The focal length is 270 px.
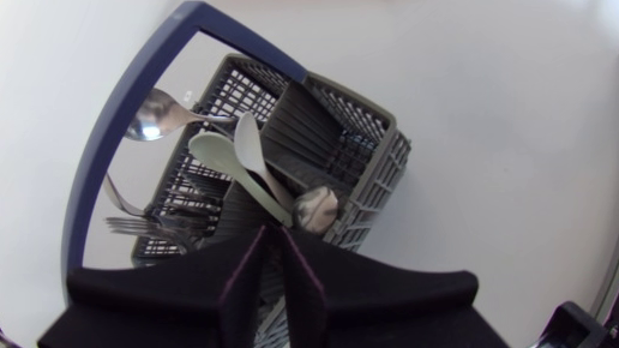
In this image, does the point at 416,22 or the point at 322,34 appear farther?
the point at 322,34

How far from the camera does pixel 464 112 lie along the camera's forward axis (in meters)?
0.23

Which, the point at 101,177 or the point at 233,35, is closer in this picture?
the point at 101,177

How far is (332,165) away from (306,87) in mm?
100

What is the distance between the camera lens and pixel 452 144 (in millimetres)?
228

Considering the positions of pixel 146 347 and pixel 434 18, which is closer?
pixel 146 347

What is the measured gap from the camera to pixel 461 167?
222mm

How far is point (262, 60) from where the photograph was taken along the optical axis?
0.14m

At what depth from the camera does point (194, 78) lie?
1.314ft

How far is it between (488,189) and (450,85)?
10.5 cm

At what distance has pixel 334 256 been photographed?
71 millimetres

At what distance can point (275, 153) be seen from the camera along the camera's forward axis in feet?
0.62

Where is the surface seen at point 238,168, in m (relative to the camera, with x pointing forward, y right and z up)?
(0.170, -0.046, 0.003)

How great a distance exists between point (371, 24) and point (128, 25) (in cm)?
54.1

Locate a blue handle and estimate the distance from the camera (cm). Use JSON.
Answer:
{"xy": [125, 119], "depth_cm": 9.3}

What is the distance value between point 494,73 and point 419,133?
10.8 cm

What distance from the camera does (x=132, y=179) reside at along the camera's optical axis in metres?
0.44

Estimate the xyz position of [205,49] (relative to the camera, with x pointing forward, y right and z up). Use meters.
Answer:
(0.403, -0.172, 0.212)

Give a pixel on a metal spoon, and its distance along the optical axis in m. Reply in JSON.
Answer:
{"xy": [151, 117], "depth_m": 0.178}

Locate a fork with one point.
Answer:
(133, 222)
